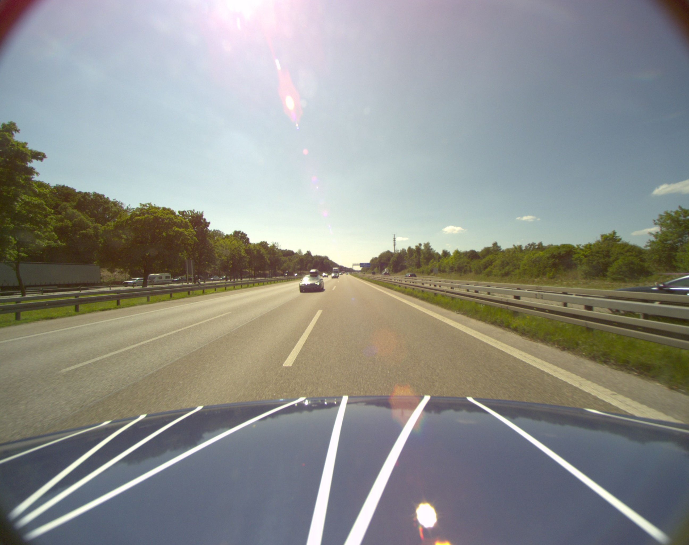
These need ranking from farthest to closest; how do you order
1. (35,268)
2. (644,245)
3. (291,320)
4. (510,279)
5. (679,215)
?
(510,279) → (35,268) → (644,245) → (679,215) → (291,320)

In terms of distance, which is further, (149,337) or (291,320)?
(291,320)

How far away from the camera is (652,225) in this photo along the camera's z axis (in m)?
26.6

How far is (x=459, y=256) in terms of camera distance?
74196 millimetres

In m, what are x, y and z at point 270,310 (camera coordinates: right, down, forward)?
(-3.45, 1.60, 11.08)

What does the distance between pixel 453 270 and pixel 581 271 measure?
40663mm

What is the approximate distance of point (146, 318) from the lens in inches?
393

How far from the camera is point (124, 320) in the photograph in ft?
31.5

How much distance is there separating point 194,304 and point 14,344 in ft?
26.9

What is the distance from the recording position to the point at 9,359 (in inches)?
205

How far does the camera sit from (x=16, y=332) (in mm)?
7933

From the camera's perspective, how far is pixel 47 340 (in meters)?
6.75

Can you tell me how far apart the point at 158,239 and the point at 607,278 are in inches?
2155

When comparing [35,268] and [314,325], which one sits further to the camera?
[35,268]

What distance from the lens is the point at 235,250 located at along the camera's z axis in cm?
4702

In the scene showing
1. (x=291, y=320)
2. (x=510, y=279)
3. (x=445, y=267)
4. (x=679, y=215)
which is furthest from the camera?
(x=445, y=267)

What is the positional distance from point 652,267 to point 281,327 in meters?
40.3

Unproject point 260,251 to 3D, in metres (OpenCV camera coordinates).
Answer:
(-21.32, -6.00, 60.53)

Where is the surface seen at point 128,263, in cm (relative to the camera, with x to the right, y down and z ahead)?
(-2412, -135, 2688)

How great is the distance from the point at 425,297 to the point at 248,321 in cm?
869

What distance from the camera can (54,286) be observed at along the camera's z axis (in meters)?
32.8

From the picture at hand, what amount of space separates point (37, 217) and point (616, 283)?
5309 cm
